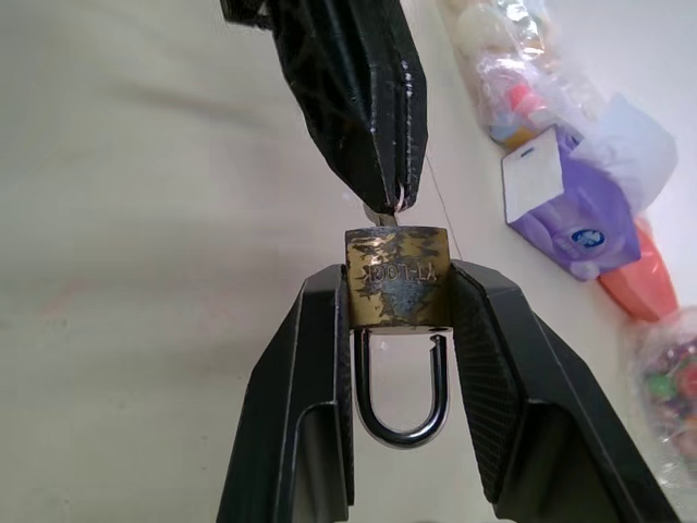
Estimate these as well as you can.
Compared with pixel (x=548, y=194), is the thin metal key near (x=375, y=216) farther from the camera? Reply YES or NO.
NO.

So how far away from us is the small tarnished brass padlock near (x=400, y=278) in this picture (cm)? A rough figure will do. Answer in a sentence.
The camera is separated from the small tarnished brass padlock near (x=400, y=278) by 9 cm.

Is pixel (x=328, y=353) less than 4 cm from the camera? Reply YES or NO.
NO.

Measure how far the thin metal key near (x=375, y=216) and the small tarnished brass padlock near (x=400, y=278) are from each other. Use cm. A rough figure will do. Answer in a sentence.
The thin metal key near (x=375, y=216) and the small tarnished brass padlock near (x=400, y=278) are 2 cm apart.

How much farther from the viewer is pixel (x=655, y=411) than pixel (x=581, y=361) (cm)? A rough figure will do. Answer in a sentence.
Subtracting the depth of pixel (x=581, y=361) from that of pixel (x=655, y=411) gives 31 cm.

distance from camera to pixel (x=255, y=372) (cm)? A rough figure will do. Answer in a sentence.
Seen from the camera, pixel (x=255, y=372) lies at a depth of 7 cm.

